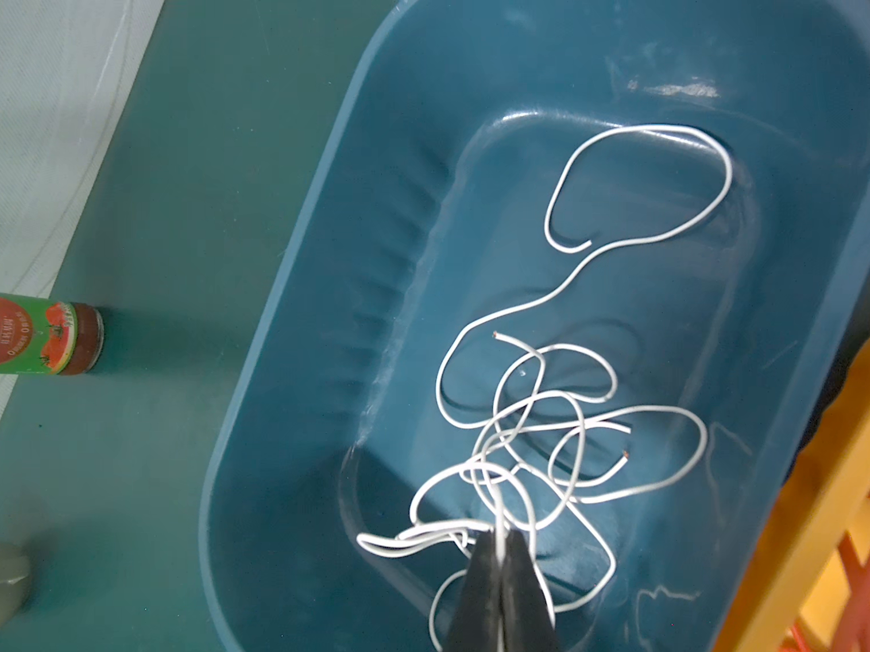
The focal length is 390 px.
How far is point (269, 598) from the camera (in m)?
0.15
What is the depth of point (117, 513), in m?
0.28
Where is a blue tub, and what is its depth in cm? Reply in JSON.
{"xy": [487, 84], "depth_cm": 17.7}
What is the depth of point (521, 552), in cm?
8.4
